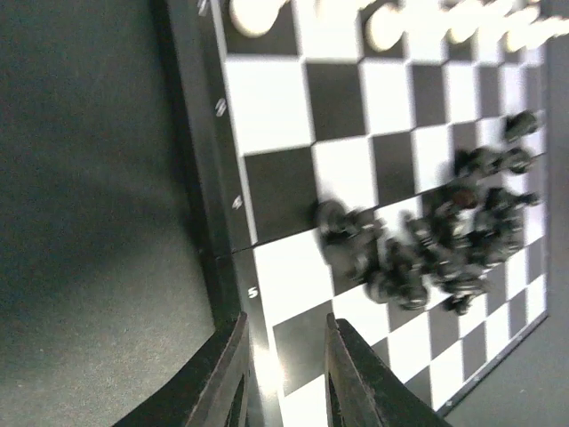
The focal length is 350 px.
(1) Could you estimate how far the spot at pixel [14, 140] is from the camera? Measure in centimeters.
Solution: 9.6 cm.
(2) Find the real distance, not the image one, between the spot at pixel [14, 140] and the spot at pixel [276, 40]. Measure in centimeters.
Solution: 8.8 cm.
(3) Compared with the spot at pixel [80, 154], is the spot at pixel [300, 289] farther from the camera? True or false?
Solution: True.
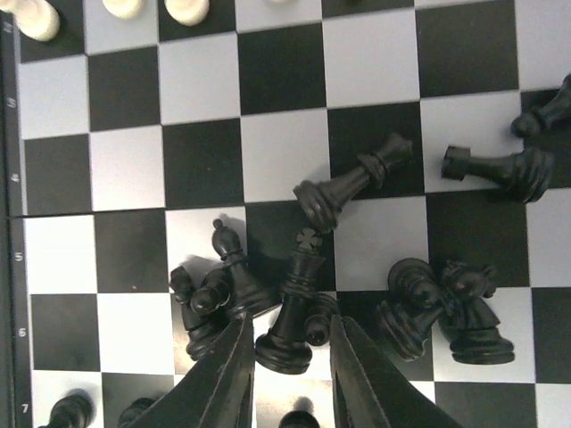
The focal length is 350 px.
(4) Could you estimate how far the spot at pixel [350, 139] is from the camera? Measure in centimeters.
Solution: 12.2 cm.
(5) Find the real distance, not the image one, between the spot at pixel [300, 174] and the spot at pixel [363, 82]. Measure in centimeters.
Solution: 3.9 cm.
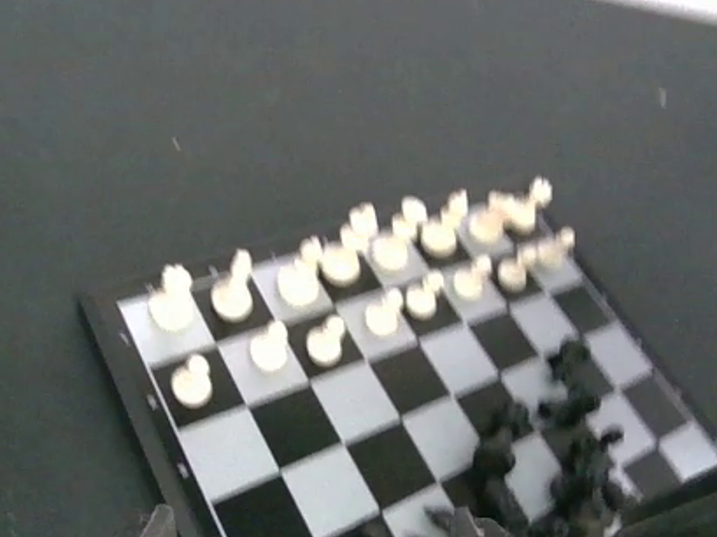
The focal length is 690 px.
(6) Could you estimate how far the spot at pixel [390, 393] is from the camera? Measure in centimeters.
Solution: 31.5 cm.
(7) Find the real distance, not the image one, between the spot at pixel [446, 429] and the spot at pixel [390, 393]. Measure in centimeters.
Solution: 3.0 cm.
